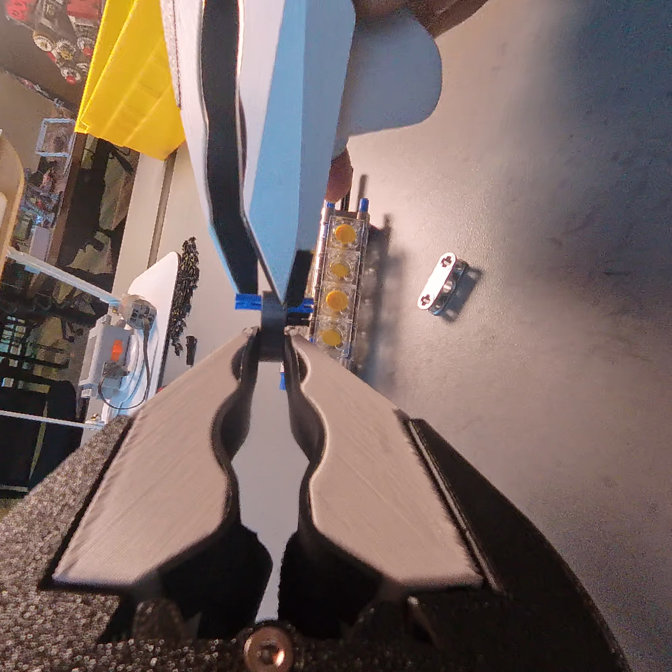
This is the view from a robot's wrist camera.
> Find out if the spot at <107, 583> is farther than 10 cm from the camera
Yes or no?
no
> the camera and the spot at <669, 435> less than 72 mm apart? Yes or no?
no
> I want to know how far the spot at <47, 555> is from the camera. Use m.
0.058 m
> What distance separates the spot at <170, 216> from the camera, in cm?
47.6 cm
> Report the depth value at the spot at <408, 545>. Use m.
0.068 m
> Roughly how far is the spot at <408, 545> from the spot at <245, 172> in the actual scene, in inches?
3.7 in
